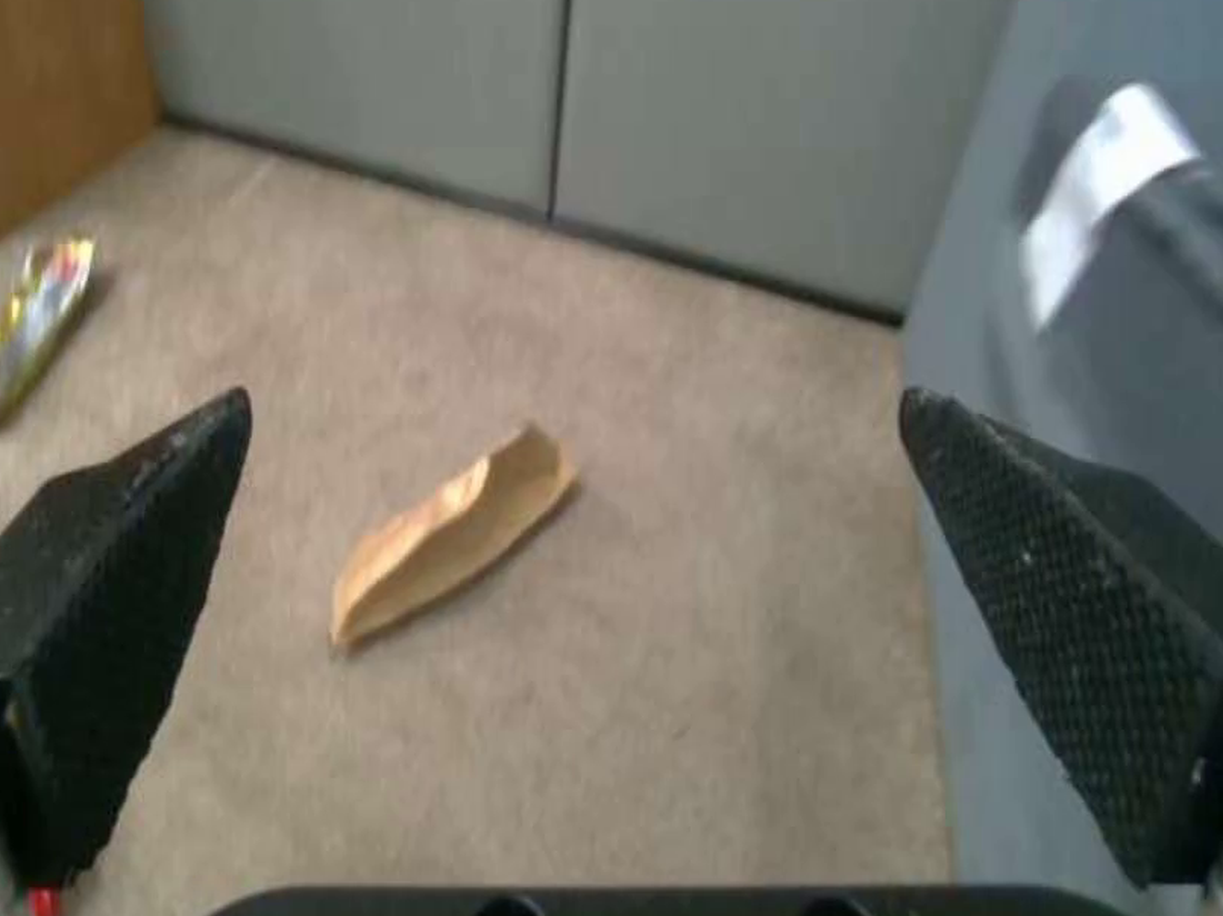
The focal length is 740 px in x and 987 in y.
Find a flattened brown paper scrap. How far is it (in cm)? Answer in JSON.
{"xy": [452, 531], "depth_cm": 53.6}
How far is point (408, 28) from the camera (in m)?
0.863
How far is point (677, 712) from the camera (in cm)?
49.8
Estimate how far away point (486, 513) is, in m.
0.560
